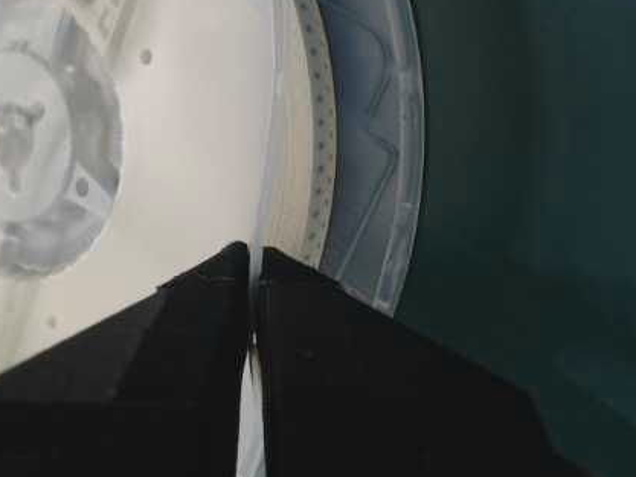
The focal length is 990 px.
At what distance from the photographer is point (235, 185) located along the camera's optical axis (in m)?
0.177

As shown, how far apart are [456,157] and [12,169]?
0.303 feet

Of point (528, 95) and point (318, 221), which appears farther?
point (318, 221)

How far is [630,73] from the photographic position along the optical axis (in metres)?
0.142

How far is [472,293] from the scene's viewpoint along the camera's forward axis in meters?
0.158

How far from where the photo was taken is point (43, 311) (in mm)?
197

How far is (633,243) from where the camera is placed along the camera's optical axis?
0.476ft

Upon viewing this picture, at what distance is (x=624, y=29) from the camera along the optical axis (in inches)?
5.60

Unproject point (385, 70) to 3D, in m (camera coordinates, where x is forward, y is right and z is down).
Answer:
(0.173, 0.012, -0.029)

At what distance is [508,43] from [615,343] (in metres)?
0.047

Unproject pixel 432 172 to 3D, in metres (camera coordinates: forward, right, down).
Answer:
(0.174, 0.020, -0.011)

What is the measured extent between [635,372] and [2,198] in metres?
0.127

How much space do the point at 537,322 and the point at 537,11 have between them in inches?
1.83

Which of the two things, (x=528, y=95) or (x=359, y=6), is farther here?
(x=359, y=6)

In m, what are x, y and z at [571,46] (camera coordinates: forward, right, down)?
(0.146, 0.037, -0.028)

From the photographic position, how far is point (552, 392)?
0.500 ft

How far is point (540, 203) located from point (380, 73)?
0.128 ft

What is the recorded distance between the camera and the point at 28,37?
0.195 meters

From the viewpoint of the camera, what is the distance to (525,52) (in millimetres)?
150

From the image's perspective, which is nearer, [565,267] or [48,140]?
[565,267]

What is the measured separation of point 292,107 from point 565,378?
65 millimetres
